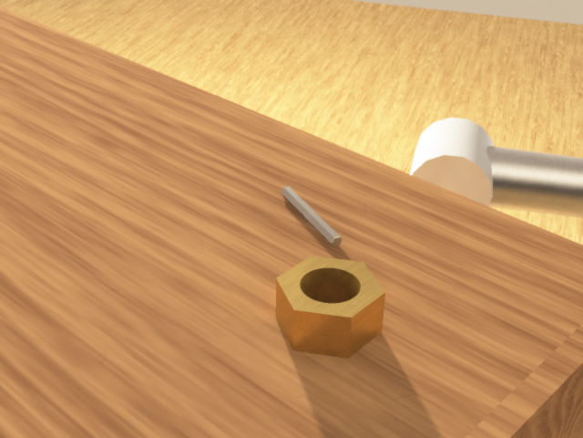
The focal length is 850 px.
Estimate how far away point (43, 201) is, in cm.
36.2
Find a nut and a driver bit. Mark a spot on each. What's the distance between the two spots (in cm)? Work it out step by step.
Nut: at (329, 319), depth: about 27.1 cm
Driver bit: at (311, 216), depth: about 34.7 cm
Difference in the image plane: about 3.3 cm
Depth difference = 34.7 - 27.1 = 7.6 cm
Distance = sqrt(difference in the image plane^2 + depth difference^2) = sqrt(3.3^2 + 7.6^2) = 8.3 cm
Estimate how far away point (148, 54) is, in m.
4.168
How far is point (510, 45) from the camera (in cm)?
437.0
